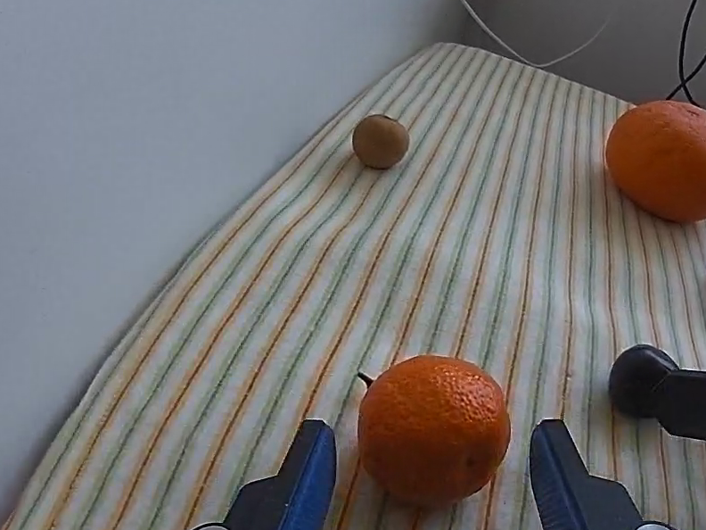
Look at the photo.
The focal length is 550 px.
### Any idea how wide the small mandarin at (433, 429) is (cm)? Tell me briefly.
About 3.6 cm across.

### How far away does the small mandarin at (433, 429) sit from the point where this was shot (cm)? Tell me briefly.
Looks like 11.6 cm.

